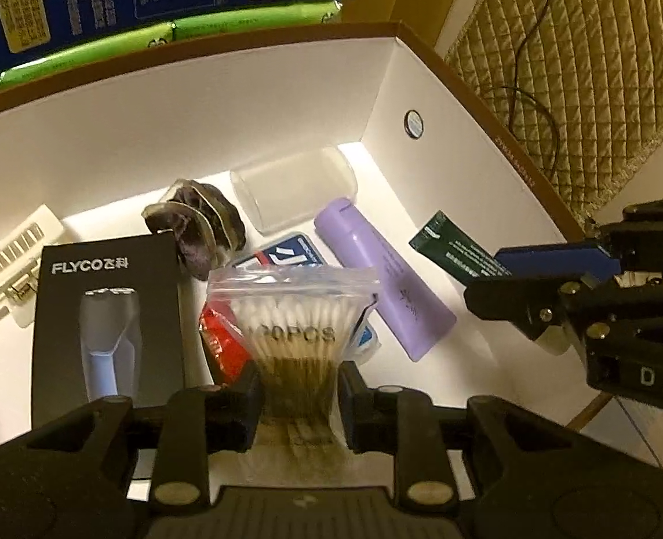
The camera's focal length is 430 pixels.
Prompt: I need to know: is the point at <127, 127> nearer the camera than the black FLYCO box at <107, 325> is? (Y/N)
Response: N

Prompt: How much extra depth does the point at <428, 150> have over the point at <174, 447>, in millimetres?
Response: 201 millimetres

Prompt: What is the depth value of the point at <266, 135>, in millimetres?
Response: 283 millimetres

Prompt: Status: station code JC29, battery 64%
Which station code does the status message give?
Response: The station code is JC29.

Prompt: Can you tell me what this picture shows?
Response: Black robotic grippers reach into a white-lined box of small personal items, including a bag of cotton swabs, a purple tube, a scrunchie and a boxed FLYCO product, with one gripper holding a small dark green packet or tube.

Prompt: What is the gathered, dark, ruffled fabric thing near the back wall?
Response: It looks like a hair scrunchie.

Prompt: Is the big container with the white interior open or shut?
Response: It is open, so the things inside can be seen from above.

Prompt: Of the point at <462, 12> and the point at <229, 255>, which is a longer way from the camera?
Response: The point at <462, 12>

